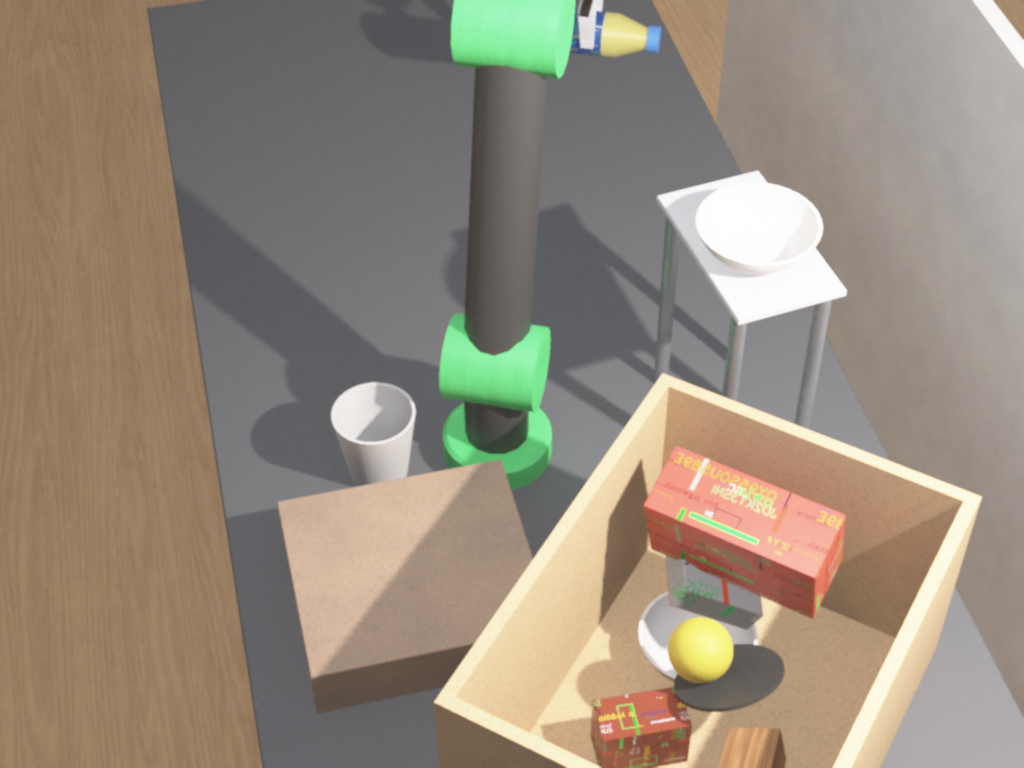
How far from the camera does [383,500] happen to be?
1637 millimetres

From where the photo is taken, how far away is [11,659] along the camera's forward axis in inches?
98.49

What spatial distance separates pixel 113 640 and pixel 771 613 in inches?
49.41

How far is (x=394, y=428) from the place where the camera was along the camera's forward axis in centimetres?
173.4

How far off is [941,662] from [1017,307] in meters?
0.43

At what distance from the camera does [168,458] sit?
2.77 metres

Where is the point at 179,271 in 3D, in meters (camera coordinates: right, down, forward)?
(-0.609, -0.206, 3.085)

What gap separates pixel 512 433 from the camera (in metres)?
1.69

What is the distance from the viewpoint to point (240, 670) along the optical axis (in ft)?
8.15

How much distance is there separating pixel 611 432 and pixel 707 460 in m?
0.31

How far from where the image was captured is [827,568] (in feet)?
4.77

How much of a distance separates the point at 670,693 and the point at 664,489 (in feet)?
0.59

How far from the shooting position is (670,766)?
1497mm

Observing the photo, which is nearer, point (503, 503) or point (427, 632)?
point (427, 632)

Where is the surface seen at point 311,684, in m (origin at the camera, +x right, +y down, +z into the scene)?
(-0.184, 0.276, 1.546)

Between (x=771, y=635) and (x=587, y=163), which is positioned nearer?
(x=771, y=635)
